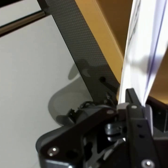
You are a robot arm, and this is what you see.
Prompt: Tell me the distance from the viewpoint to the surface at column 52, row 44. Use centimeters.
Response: roughly 196.3cm

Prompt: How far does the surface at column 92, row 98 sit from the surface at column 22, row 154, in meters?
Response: roughly 1.088m

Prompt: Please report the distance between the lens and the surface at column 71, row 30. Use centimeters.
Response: roughly 187.9cm

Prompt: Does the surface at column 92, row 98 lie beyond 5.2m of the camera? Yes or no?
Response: no

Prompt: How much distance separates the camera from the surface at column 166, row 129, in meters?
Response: roughly 0.095m

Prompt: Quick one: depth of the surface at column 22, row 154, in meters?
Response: roughly 1.720m

